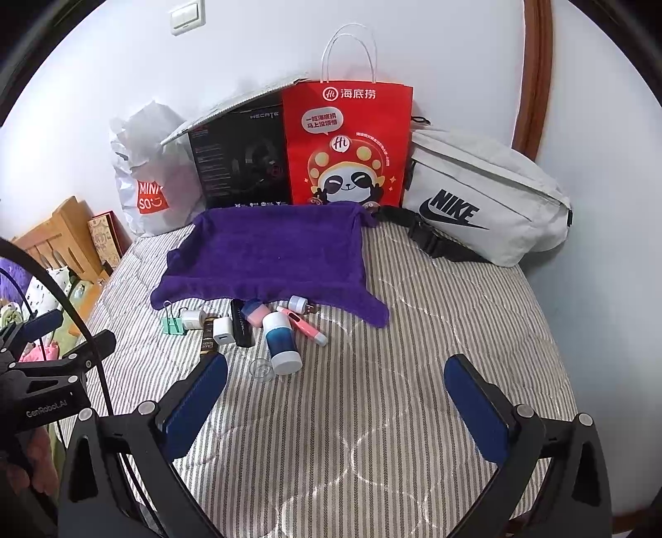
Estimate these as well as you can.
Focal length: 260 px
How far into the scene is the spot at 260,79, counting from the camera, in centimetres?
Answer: 40.4 centimetres.
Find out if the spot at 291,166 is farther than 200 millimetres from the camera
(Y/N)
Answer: Y.
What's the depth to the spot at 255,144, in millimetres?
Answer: 429 millimetres.
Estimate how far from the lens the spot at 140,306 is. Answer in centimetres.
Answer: 37.0 centimetres.
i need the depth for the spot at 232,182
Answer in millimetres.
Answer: 489 millimetres.
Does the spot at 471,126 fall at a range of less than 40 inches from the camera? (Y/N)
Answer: Y.
